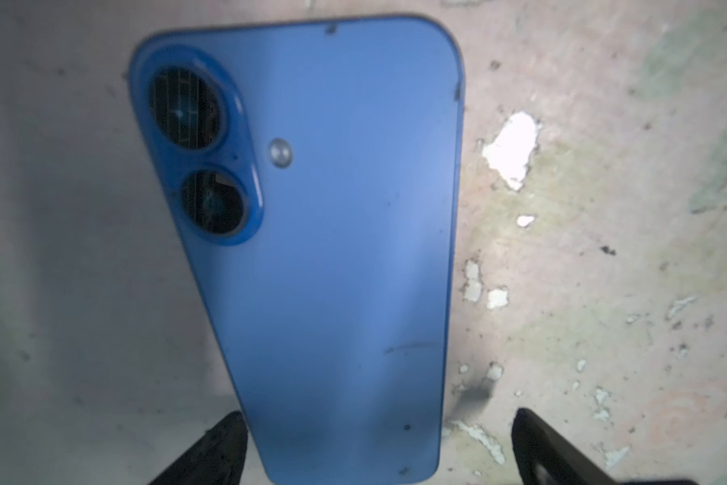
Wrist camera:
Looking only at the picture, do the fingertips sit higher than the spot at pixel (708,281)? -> No.
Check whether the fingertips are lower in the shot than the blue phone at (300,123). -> Yes.
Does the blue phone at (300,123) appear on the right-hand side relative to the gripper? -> no
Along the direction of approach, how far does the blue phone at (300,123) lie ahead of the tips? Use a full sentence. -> The blue phone at (300,123) lies ahead of the gripper tips, along the gripper axis, by 10 mm.
